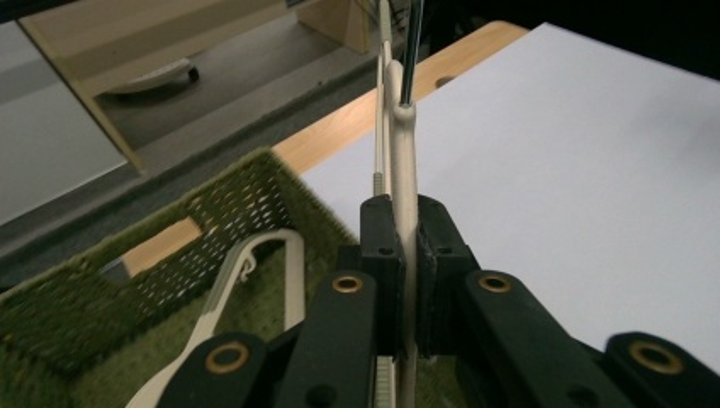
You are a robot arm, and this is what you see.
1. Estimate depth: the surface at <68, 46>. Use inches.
That's 42.4in.
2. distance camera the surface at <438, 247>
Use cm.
8.2cm, roughly.
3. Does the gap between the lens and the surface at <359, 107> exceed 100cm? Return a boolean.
False
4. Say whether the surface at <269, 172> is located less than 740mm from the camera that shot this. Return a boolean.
True
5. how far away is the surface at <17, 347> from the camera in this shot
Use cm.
29.0cm or so.
